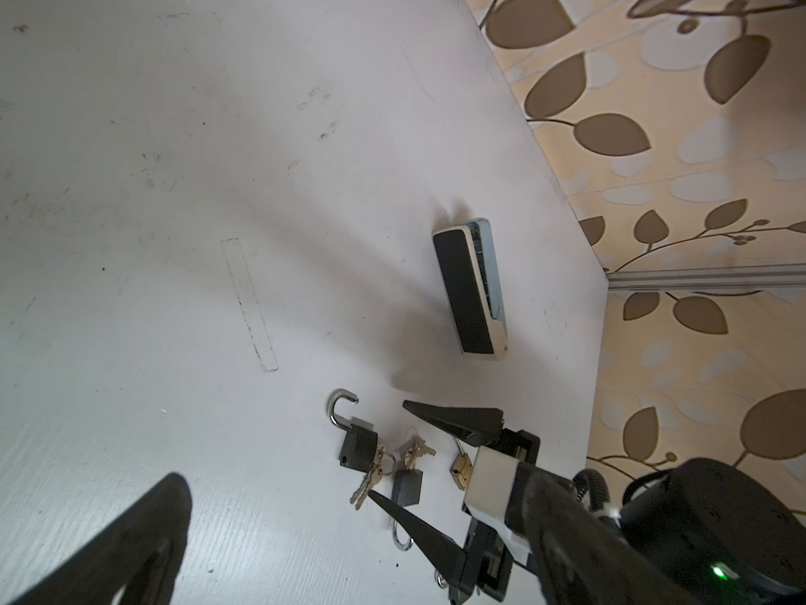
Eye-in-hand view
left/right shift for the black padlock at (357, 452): right: 0.2 cm
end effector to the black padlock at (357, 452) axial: 13.4 cm
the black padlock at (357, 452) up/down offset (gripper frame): down: 13.9 cm
